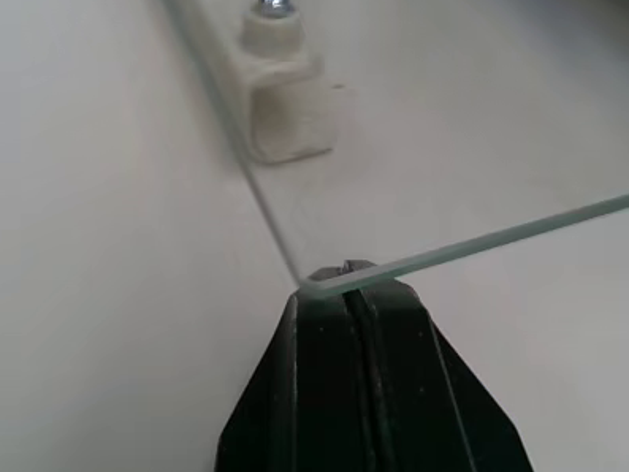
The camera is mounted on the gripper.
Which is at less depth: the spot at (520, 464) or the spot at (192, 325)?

The spot at (520, 464)

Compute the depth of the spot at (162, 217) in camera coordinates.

5.1 inches

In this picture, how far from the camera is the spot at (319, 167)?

5.3 inches

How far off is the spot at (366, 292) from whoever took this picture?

3.3 inches

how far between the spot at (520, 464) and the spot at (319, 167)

3.3 inches

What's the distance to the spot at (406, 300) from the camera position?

3.2 inches

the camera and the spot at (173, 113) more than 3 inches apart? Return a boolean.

True

